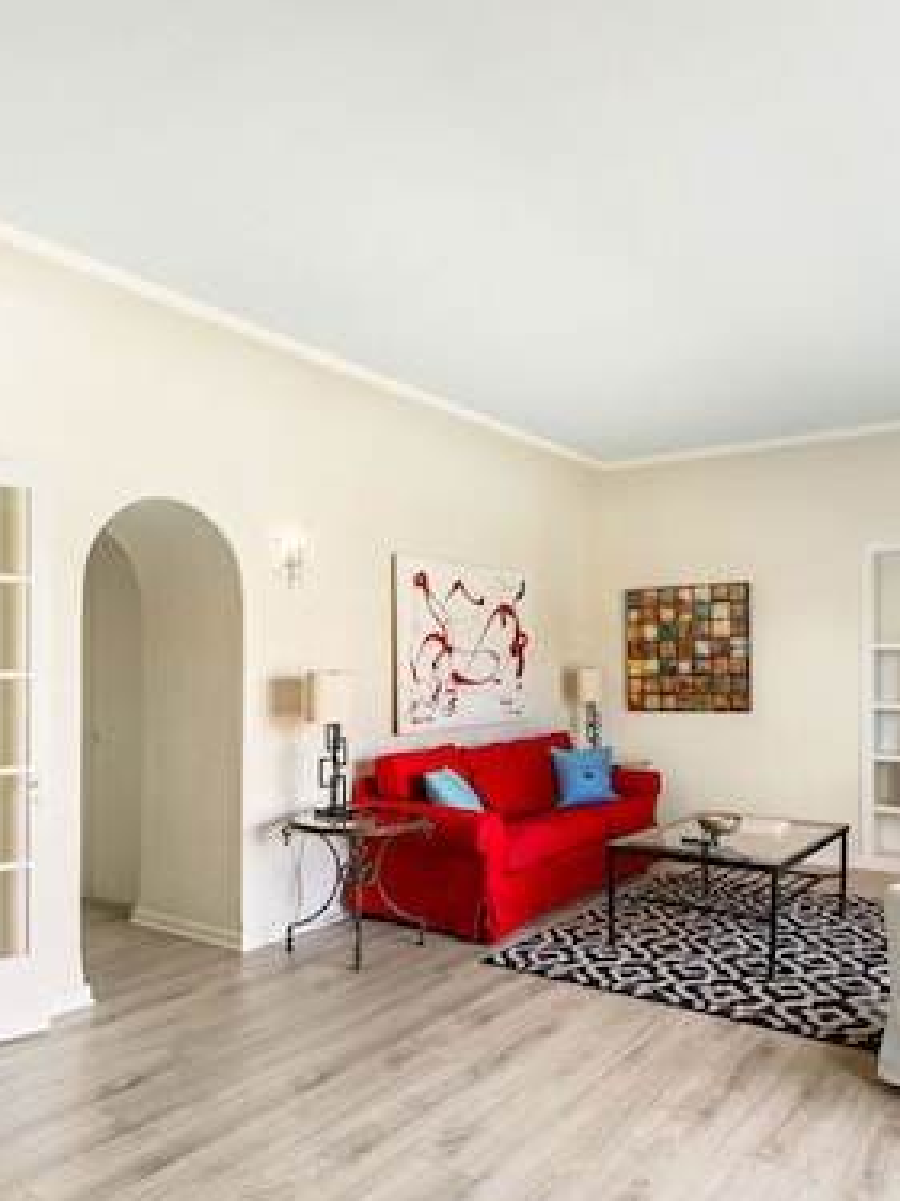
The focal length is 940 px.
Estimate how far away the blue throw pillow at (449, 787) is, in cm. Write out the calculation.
Edges: (422, 776), (484, 810)
Real span ≈ 37.5 cm
Span in pixels = √((484 - 422)² + (810 - 776)²) = 71 px
Depth = focal length × real span / span in pixels = 940 × 37.5 / 71 = 496.5 cm
